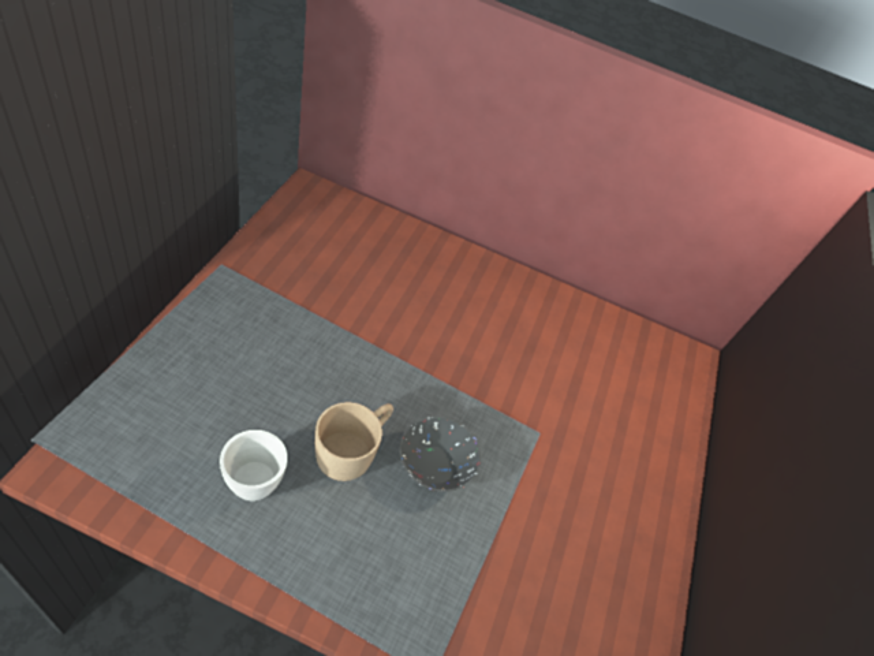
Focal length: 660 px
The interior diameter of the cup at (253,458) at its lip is 7.3 centimeters.
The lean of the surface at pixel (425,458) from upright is 88°.
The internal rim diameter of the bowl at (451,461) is 11.0 centimeters.
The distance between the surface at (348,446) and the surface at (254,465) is 13.1 centimeters.
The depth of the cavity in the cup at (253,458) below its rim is 5.9 centimeters.
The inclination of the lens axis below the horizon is 50°.
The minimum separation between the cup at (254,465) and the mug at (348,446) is 4.2 centimeters.
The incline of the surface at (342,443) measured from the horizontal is 0°.
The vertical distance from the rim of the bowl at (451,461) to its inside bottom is 3.7 centimeters.
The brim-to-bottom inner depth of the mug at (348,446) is 6.9 centimeters.
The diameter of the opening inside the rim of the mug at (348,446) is 8.2 centimeters.
